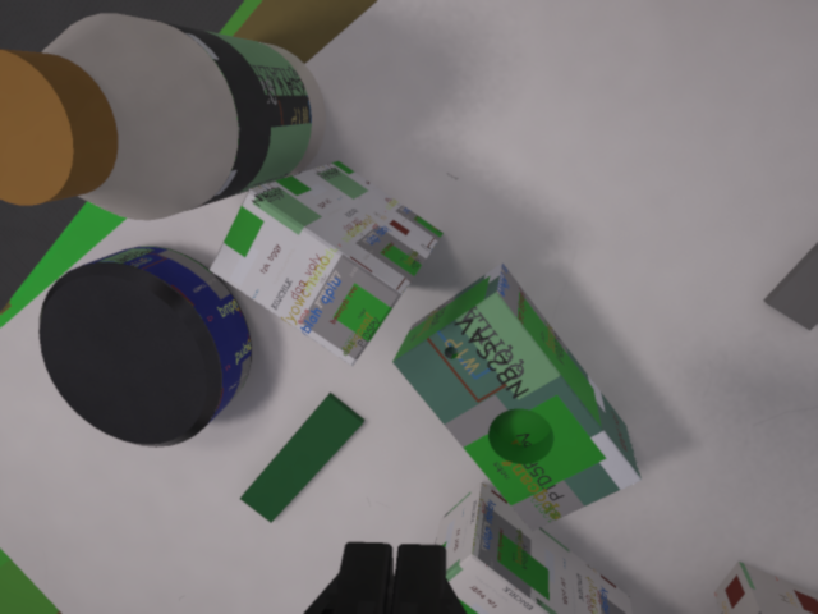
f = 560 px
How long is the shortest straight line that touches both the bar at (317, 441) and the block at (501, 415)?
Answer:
48 mm
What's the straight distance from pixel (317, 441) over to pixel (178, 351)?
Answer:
78 mm
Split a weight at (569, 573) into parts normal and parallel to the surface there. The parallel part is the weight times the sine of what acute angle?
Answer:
90 degrees
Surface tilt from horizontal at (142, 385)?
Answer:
0 degrees
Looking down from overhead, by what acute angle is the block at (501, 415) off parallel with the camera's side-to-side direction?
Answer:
51 degrees
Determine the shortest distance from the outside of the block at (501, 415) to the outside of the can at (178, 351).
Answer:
73 mm
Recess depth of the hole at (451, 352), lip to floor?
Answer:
4 mm
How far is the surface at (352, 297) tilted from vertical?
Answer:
90 degrees
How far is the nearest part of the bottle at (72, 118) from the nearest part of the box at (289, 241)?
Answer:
9 mm
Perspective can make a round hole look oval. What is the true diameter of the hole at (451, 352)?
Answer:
5 mm
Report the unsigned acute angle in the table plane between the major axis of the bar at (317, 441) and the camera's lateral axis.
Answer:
52 degrees
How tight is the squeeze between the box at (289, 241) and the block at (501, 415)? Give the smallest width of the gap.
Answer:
14 mm
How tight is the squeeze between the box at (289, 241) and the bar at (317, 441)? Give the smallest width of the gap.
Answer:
64 mm
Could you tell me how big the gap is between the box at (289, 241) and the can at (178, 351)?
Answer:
48 mm
